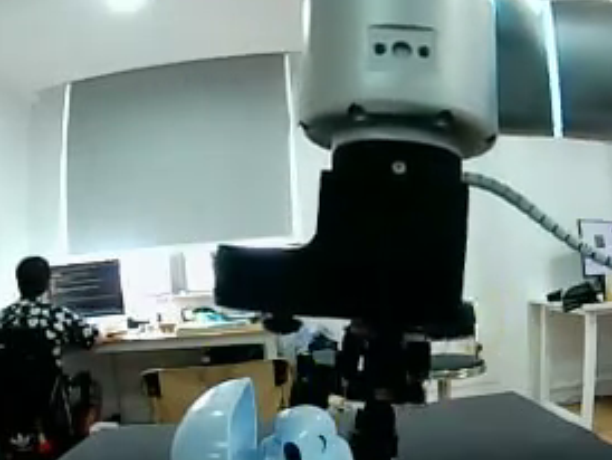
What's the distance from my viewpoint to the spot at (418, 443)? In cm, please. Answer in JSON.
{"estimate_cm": 51.0}
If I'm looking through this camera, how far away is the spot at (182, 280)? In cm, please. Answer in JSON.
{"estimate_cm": 287.6}
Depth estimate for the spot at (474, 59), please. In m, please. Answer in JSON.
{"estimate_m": 0.187}
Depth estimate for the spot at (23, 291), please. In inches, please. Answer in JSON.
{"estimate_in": 81.6}
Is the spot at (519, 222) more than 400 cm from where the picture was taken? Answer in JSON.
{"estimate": false}
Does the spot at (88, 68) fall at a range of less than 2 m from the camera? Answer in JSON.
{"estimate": false}
